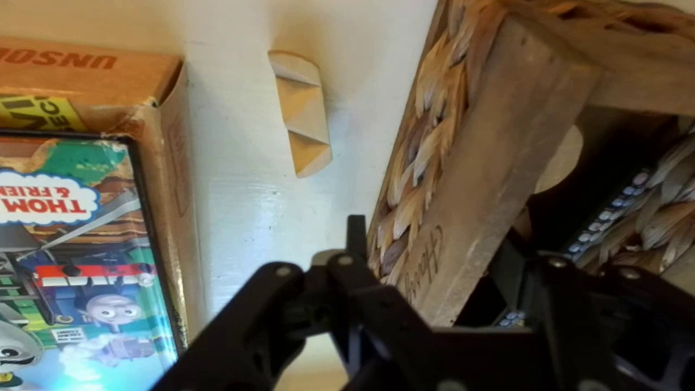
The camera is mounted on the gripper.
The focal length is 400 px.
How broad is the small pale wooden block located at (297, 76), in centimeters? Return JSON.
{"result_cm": 2.2}
